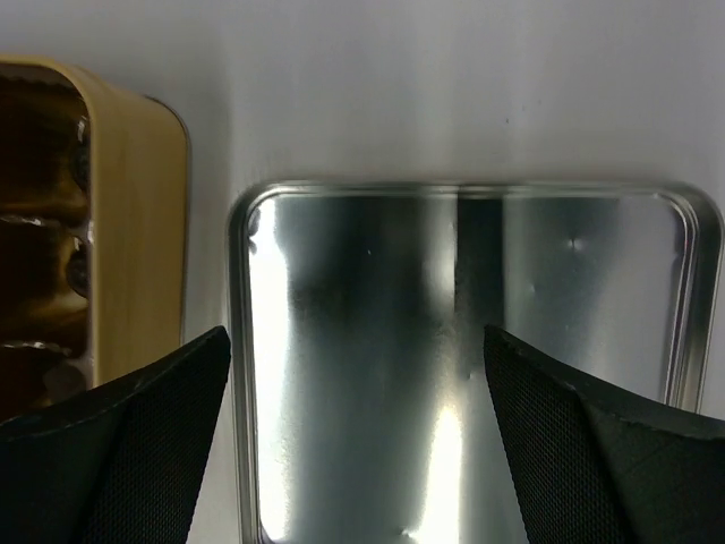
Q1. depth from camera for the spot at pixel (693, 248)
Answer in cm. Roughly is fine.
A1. That's 17 centimeters.

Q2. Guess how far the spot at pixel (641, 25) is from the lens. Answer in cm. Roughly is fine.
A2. Approximately 16 centimeters.

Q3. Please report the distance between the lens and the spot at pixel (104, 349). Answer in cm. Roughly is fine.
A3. Around 14 centimeters.

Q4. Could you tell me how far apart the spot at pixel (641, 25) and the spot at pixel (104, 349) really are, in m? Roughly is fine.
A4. Straight line: 0.22 meters.

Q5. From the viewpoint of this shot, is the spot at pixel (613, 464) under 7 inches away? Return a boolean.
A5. true

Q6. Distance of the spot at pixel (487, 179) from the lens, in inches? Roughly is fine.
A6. Approximately 7 inches.

